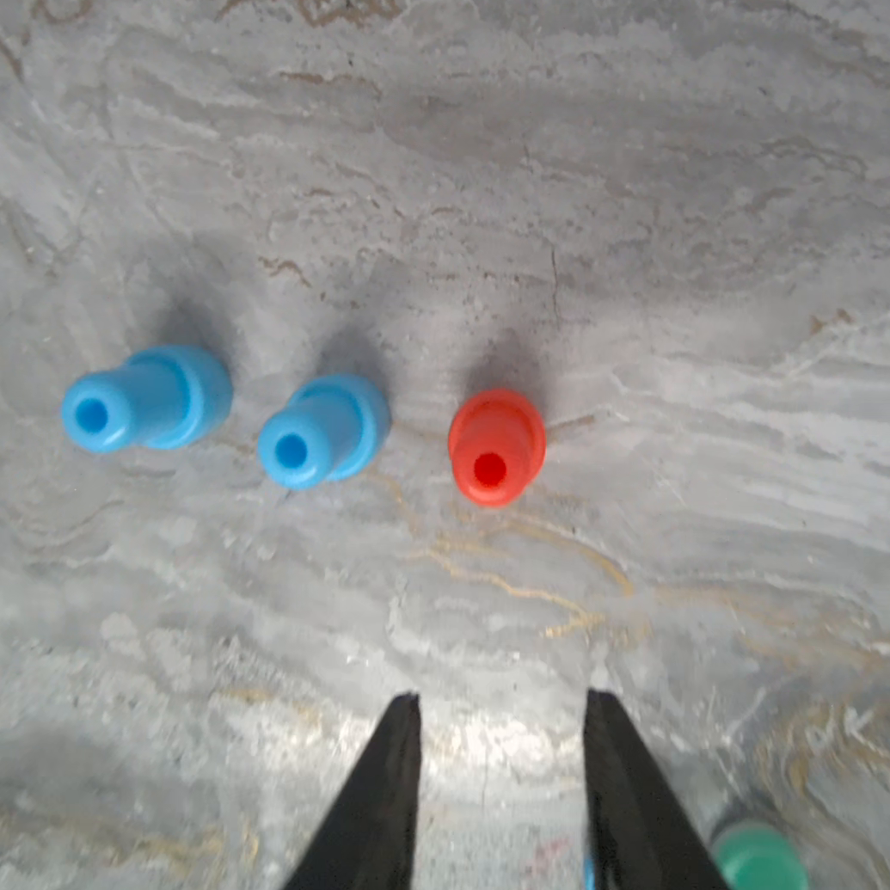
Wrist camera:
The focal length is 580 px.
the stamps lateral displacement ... Left 0.3 centimetres.
